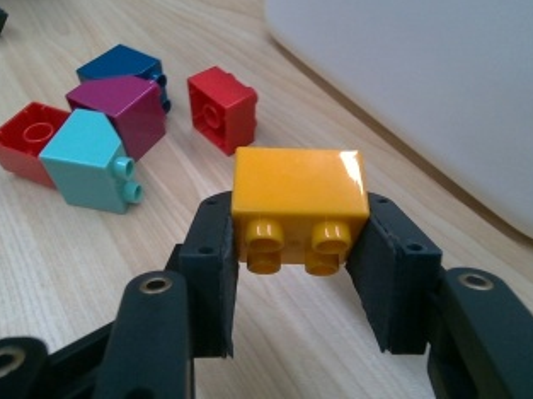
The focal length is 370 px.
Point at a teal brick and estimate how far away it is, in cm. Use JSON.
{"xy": [87, 162], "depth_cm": 14.5}
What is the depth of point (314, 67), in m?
0.23
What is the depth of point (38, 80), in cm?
22.6
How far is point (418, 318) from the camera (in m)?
0.08
